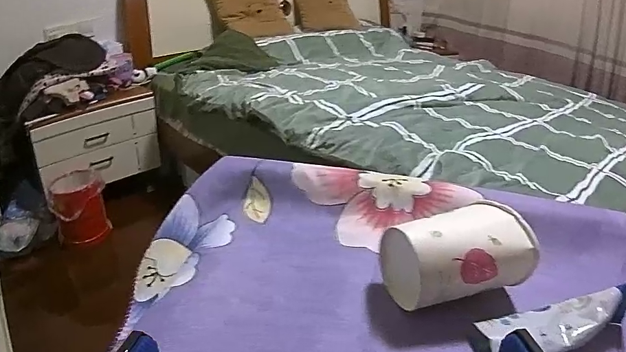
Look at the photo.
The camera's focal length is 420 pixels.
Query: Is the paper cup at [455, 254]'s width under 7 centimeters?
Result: Yes
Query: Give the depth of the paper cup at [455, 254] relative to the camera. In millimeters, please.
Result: Roughly 236 millimeters from the viewpoint.
